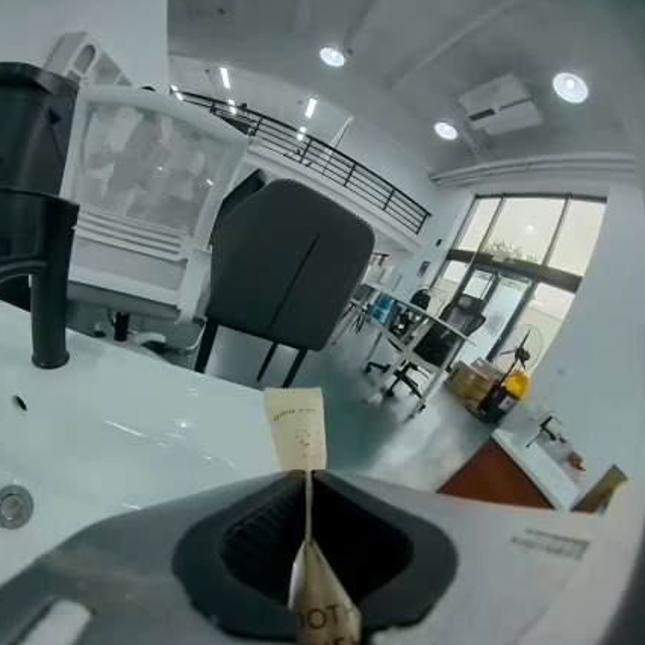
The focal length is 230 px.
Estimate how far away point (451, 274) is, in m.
3.98
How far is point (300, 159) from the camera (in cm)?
381.9
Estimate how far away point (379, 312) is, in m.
3.71
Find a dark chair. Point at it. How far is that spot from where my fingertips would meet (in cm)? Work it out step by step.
Where the fingertips would meet: pixel (316, 457), depth: about 11.0 cm
Dark chair: pixel (288, 264), depth: about 51.1 cm
Forward = object depth - fingertip depth = 51.1 - 11.0 = 40.1 cm
Right of the fingertips: about -3.7 cm
Down from the fingertips: about -26.1 cm
Distance = sqrt(forward^2 + right^2 + down^2) = sqrt(40.1^2 + (-3.7)^2 + (-26.1)^2) = 48.0 cm
